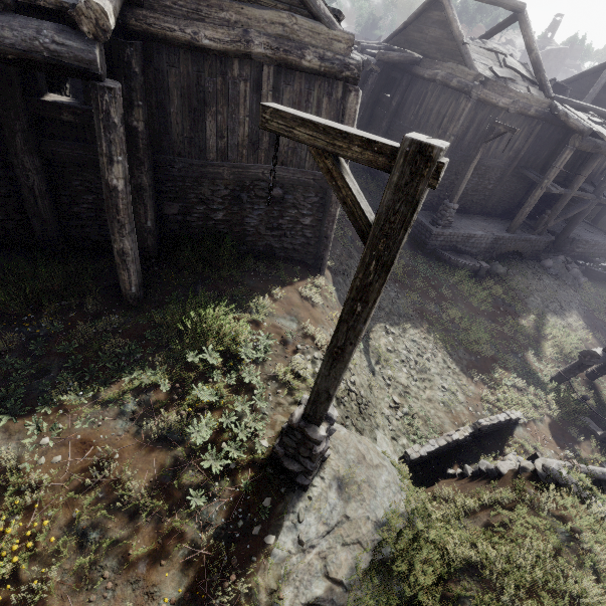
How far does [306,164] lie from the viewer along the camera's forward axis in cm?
829

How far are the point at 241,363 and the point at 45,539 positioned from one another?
3.52 m

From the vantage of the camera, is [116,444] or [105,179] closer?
[116,444]

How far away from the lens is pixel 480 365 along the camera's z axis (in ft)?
38.9

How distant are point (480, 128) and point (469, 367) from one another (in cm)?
1136

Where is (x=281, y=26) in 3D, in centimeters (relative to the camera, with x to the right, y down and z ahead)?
(-42, -554, 647)

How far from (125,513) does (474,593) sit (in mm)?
4766

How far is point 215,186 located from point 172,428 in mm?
5734

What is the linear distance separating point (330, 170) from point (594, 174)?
25.7 m

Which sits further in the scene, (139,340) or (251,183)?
(251,183)

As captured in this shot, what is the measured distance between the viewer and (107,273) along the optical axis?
757 centimetres

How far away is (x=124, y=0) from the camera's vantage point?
18.3 ft

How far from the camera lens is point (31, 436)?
4.59 meters

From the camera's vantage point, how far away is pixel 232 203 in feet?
27.8

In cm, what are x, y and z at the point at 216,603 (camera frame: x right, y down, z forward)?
(-98, 343, 366)

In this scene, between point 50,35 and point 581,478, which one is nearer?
point 50,35

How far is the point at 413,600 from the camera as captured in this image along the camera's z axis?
14.5 ft

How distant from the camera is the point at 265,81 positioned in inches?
272

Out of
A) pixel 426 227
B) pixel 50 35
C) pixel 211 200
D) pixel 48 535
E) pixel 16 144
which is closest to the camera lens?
pixel 48 535

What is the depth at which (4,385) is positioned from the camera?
5.07 metres

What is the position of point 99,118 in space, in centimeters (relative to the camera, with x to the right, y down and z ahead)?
(-308, -280, 490)

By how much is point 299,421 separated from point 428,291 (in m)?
11.1

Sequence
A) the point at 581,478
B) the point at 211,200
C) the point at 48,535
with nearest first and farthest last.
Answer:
the point at 48,535
the point at 581,478
the point at 211,200
